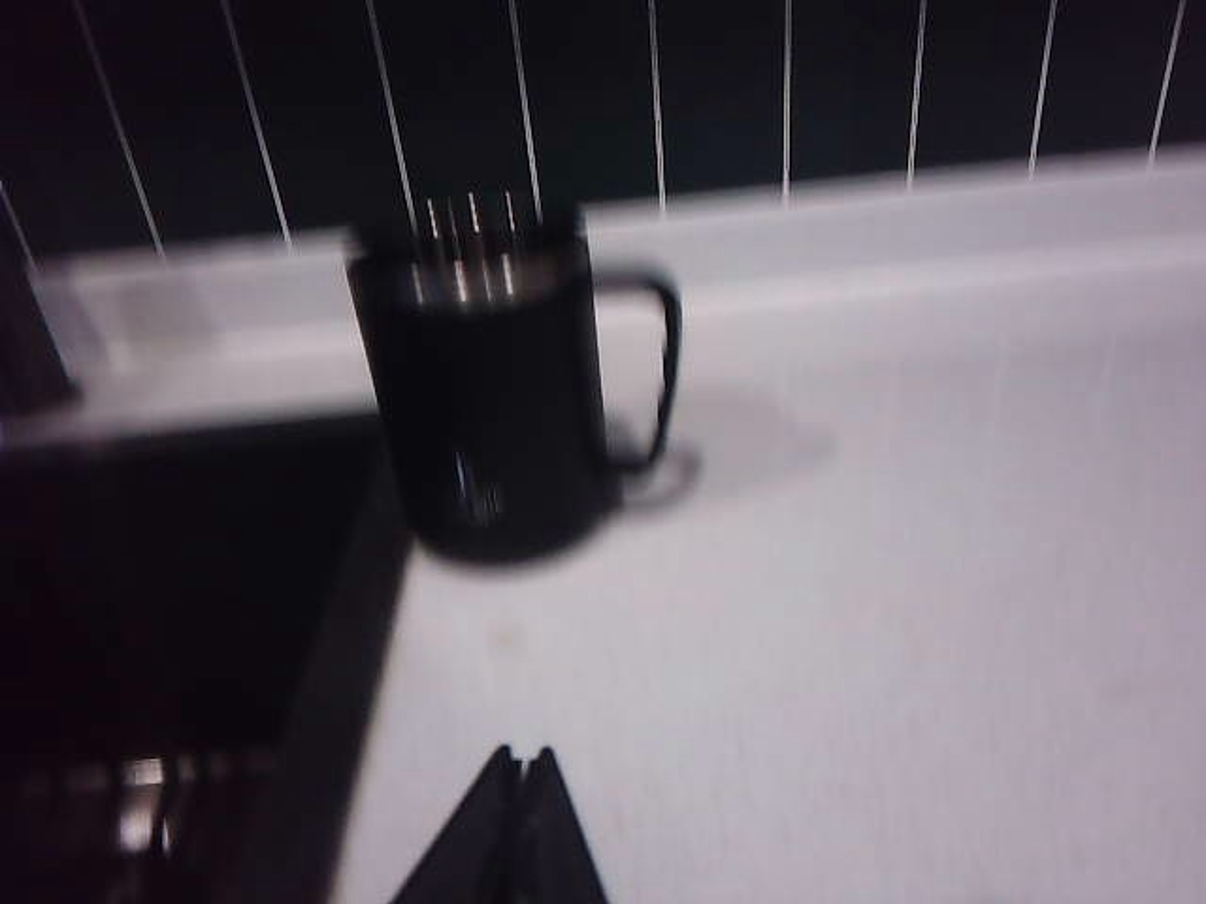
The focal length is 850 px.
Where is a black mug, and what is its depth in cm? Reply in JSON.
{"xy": [475, 311], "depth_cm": 26.7}
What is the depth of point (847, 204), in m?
0.526
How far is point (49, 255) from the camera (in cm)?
52.2
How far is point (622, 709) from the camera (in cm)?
25.5
